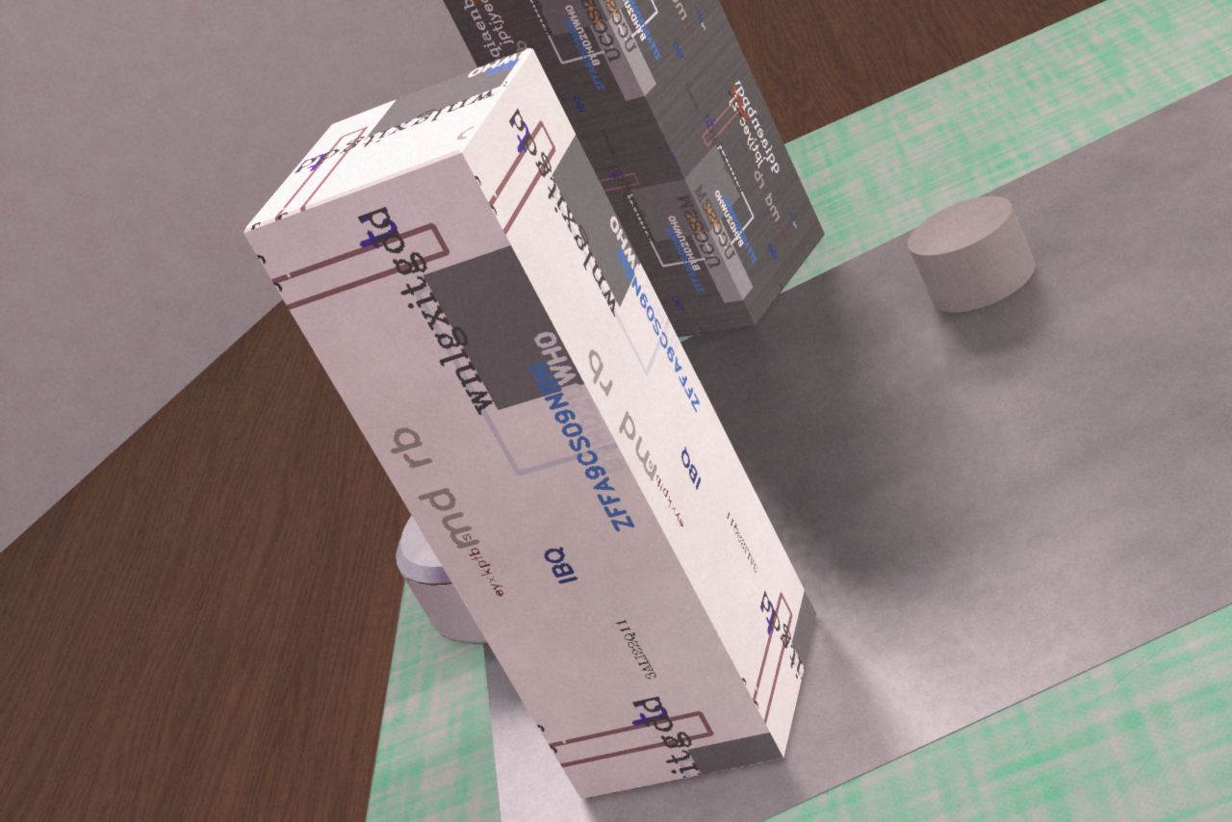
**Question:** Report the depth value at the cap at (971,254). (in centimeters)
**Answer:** 71.9 centimetres.

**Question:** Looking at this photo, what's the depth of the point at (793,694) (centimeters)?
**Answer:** 57.0 centimetres.

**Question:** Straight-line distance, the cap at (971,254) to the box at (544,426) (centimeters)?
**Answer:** 26.6 centimetres.

